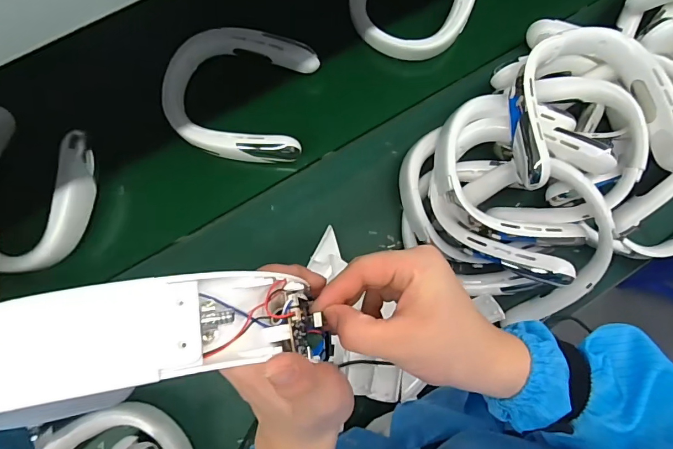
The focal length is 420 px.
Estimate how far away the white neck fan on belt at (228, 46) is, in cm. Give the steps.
Edge pixels: (167, 67), (318, 67)
Actual size ≈ 22.0 cm
Size in the image = 318 − 167 = 151 px
Distance = focal length × actual size / size in the image = 420 × 22.0 / 151 = 61.2 cm
